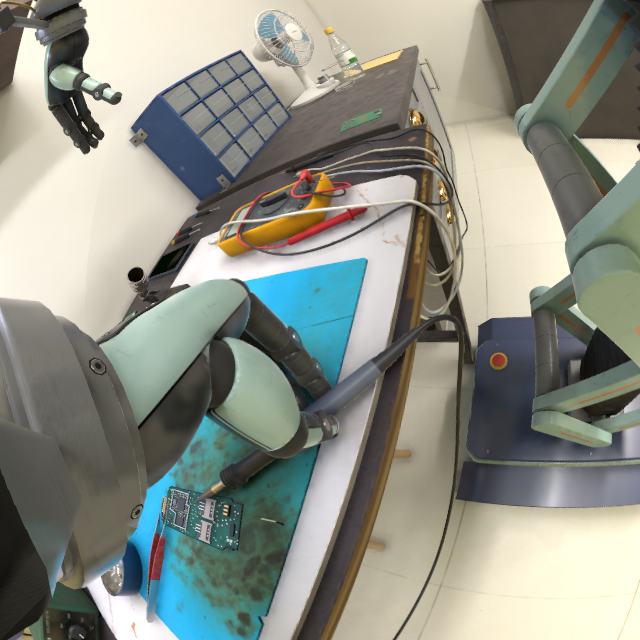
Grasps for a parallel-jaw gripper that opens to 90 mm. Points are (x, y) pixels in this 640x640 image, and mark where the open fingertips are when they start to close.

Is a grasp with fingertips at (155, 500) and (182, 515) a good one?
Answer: No

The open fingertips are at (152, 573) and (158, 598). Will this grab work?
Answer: No

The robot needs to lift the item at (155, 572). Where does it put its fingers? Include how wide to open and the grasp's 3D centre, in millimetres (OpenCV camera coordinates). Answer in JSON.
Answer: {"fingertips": [[146, 545], [175, 563]], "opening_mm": 50, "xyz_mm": [-139, 204, 177]}

